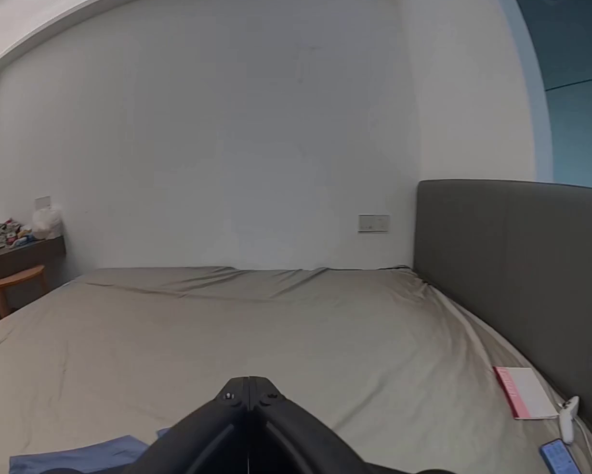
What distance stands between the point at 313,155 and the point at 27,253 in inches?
70.26

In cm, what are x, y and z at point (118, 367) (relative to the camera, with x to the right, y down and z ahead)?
(-46.7, 34.7, 56.5)

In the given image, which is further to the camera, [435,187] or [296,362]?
[435,187]

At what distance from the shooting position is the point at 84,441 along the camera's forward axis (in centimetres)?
31.1

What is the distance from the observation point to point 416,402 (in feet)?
1.68

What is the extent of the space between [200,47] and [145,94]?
42.7 cm

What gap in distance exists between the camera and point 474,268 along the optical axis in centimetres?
92.5

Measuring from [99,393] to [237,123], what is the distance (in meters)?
1.37

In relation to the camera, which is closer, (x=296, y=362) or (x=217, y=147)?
(x=296, y=362)

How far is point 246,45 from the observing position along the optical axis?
131.4 centimetres

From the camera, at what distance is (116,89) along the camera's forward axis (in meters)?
1.30

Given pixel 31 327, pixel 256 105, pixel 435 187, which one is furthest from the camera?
pixel 256 105

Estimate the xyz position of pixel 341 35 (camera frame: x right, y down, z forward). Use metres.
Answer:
(0.316, -1.170, 1.333)

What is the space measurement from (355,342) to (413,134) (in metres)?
1.23

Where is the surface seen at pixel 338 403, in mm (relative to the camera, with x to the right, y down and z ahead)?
(105, 356, 522)

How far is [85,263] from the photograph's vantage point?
147.2cm

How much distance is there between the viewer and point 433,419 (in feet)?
1.49

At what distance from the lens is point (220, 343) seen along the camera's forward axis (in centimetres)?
74.5

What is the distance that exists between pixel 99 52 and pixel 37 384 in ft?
6.40

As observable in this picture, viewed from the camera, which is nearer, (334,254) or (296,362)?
(296,362)

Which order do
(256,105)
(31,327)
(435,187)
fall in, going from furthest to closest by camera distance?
(256,105)
(435,187)
(31,327)

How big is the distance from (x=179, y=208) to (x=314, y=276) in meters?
0.83

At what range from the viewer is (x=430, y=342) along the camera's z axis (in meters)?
0.76
